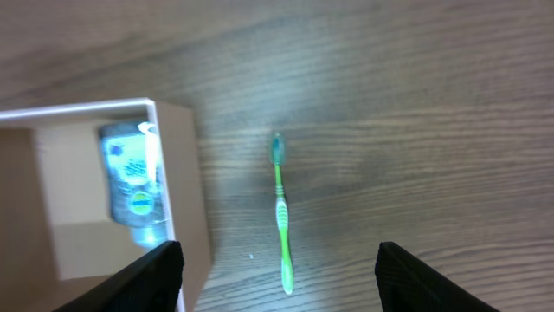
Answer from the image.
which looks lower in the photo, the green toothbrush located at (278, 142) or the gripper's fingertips the gripper's fingertips
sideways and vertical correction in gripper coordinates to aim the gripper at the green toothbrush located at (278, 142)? right by 0.003 m and down by 0.048 m
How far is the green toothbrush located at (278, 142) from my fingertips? 0.228 m
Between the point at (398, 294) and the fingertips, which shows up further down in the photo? the point at (398, 294)
